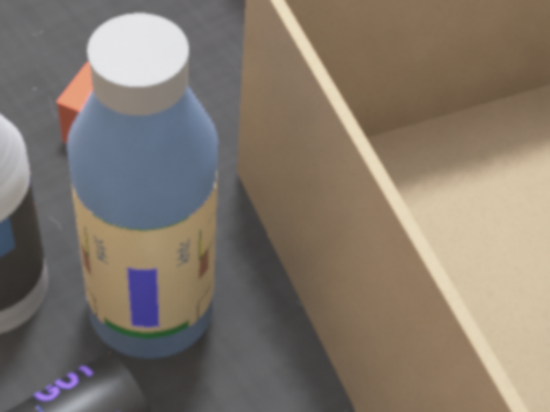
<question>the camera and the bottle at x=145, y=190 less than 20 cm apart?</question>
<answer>no</answer>
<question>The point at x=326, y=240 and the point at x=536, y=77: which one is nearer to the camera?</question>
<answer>The point at x=326, y=240 is closer.</answer>
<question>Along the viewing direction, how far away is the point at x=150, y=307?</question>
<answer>41.7 cm or so.</answer>
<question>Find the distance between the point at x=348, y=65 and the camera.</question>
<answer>I'd estimate 47.0 cm.</answer>
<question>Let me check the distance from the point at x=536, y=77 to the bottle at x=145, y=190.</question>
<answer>Roughly 23.7 cm.</answer>
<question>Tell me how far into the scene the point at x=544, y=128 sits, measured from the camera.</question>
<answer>About 52.5 cm from the camera.</answer>
